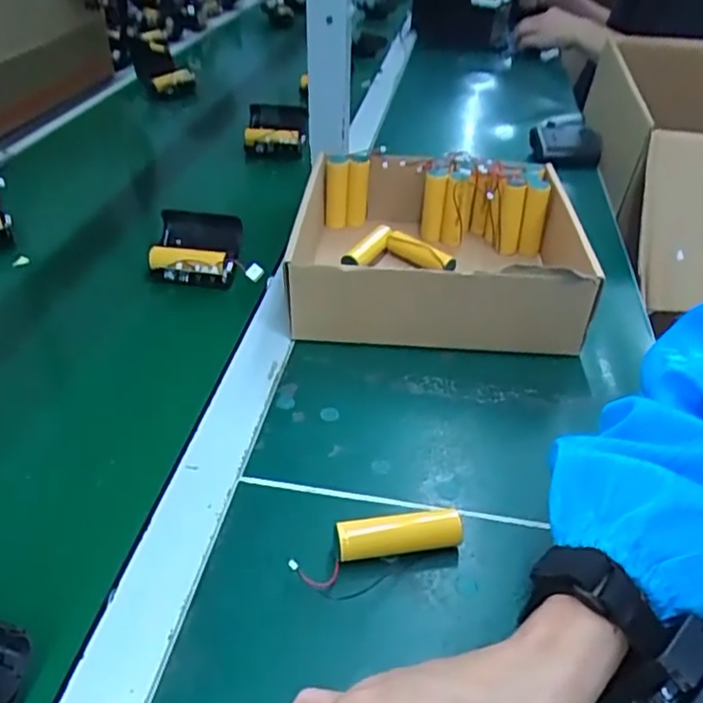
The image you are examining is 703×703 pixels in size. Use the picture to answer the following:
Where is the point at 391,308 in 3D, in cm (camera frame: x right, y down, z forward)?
(3.1, -3.3, 49.9)

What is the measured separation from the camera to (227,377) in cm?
48.9

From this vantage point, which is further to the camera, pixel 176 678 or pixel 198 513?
pixel 198 513

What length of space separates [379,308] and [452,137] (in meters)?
0.818

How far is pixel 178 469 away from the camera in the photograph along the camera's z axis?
0.421 metres

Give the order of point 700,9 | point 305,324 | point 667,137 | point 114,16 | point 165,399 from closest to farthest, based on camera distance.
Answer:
point 305,324
point 667,137
point 165,399
point 700,9
point 114,16

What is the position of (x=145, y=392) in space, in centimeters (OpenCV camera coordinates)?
(-23.4, 4.7, 73.5)

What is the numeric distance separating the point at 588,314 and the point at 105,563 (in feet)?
2.228

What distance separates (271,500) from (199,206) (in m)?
0.679

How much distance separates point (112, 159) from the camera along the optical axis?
1239mm

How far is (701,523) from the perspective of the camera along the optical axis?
0.892 ft

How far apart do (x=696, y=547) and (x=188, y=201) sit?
0.883 meters

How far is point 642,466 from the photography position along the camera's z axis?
289 millimetres

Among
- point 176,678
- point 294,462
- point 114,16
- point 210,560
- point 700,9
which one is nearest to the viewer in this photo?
point 176,678

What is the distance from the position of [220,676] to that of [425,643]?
10.9cm

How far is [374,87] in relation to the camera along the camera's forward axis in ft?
3.561

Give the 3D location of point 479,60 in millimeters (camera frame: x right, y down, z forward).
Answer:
(233, -530, 1178)

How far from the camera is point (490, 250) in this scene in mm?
648

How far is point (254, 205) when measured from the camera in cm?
92.1

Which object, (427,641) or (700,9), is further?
(700,9)

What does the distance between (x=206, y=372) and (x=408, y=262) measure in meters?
0.249

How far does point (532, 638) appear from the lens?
0.808 ft

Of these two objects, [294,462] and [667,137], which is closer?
[294,462]
